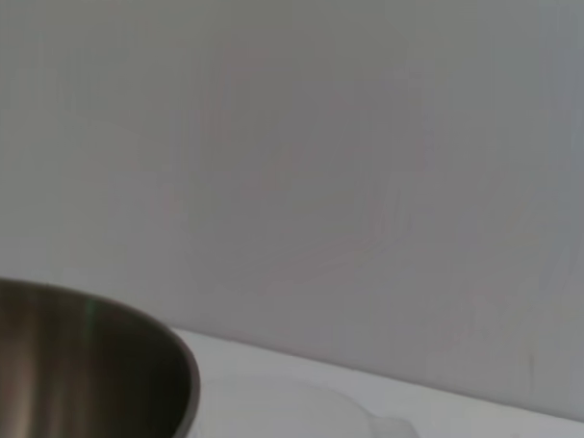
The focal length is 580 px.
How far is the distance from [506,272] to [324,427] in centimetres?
15.0

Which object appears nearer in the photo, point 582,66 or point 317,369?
point 582,66

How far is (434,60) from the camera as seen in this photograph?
0.346 metres

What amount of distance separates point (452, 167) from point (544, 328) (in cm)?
11.8

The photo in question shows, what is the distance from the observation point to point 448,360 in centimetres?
40.0

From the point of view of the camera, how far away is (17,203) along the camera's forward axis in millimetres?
474

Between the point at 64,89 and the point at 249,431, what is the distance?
272 millimetres

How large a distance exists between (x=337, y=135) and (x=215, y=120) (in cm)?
8.6

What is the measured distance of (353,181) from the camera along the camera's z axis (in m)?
0.385

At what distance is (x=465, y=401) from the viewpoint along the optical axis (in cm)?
39.8

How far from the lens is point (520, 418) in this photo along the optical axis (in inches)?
15.11

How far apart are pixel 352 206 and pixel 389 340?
100mm

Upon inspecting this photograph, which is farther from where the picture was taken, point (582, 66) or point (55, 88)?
point (55, 88)

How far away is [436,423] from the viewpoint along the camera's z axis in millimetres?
375

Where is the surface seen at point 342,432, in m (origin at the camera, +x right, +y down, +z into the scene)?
(0.032, 0.133, 0.363)

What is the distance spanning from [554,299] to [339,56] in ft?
0.664

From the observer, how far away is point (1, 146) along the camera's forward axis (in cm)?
46.1

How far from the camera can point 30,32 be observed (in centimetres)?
42.2

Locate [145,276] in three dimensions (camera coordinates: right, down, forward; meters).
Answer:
(-0.114, 0.045, 0.458)

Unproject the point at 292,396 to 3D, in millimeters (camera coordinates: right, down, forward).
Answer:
(0, 121, 398)
